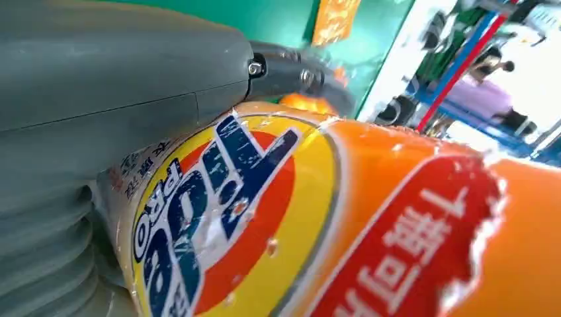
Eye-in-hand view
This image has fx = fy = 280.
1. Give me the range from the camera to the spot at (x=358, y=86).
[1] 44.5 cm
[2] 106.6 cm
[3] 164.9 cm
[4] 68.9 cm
4
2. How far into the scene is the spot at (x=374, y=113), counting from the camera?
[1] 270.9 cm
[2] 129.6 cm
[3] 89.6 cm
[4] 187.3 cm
3
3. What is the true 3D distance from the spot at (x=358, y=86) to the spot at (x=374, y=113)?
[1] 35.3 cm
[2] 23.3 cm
2
